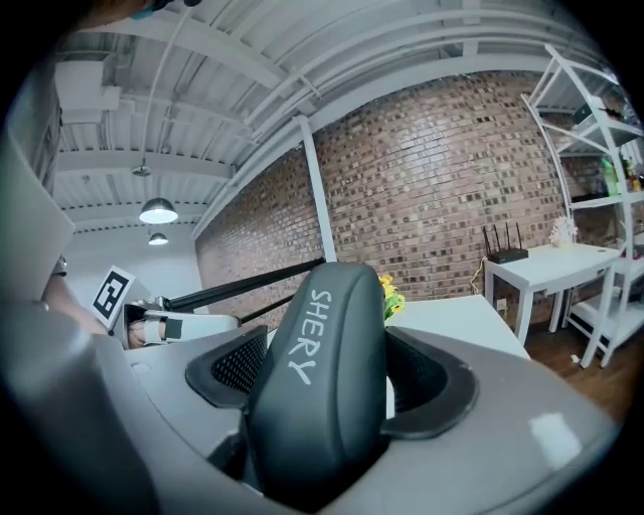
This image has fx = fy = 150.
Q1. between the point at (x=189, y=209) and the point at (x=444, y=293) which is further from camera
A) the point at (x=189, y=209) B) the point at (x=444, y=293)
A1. A)

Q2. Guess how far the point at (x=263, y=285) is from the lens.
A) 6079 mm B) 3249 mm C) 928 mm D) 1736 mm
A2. C)

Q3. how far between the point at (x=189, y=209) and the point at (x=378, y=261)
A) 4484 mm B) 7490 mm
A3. A)

